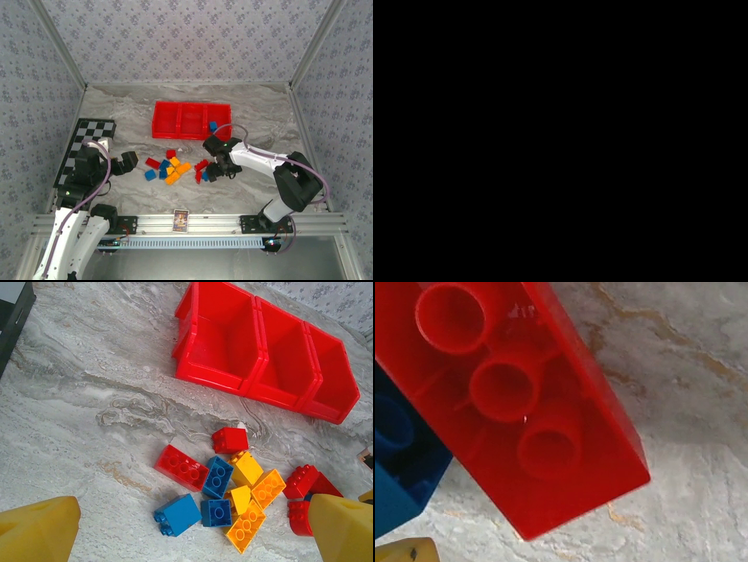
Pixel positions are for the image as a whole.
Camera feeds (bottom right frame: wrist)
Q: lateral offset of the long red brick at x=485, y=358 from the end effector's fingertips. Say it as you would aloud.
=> Left: one inch
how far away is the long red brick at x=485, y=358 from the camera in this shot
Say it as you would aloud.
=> Three inches
